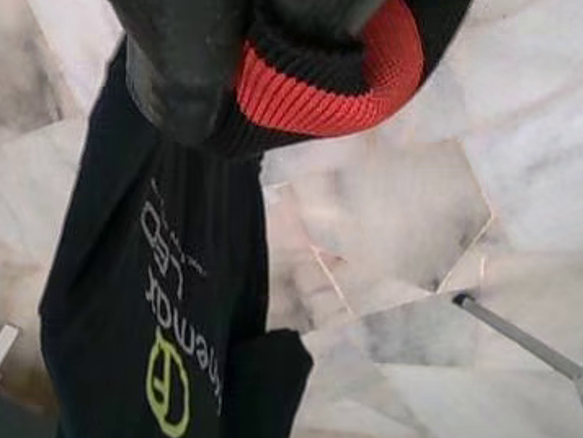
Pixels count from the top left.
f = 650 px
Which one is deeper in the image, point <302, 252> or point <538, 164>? point <302, 252>
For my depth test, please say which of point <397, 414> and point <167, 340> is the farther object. point <397, 414>
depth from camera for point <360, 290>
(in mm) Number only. 1199
